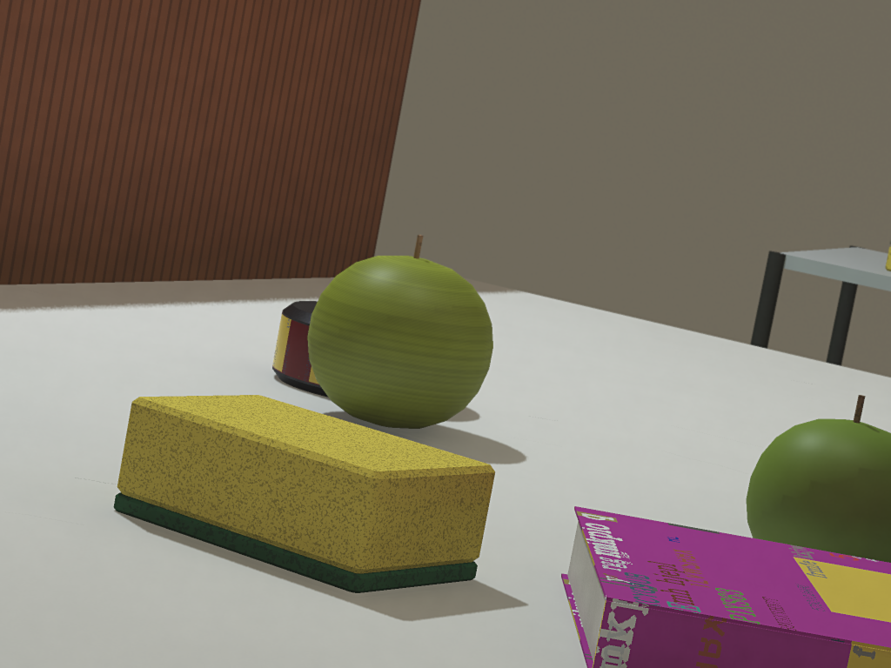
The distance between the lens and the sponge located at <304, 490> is 88.2 cm.
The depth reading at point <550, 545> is 101.0 cm.
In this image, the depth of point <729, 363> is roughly 170.4 cm.
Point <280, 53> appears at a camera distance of 178.3 cm.
